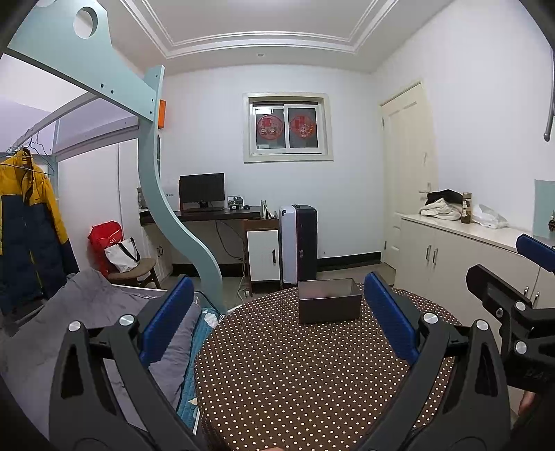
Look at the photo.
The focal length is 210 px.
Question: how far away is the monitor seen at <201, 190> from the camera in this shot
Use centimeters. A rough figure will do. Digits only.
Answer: 219

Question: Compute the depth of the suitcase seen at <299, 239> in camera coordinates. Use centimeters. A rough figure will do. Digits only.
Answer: 190

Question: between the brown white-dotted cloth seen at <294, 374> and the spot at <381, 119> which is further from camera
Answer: spot at <381, 119>

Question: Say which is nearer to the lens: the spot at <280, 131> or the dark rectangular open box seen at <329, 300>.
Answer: dark rectangular open box seen at <329, 300>

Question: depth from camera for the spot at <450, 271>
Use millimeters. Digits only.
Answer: 882

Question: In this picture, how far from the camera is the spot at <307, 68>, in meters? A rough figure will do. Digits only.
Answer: 2.22

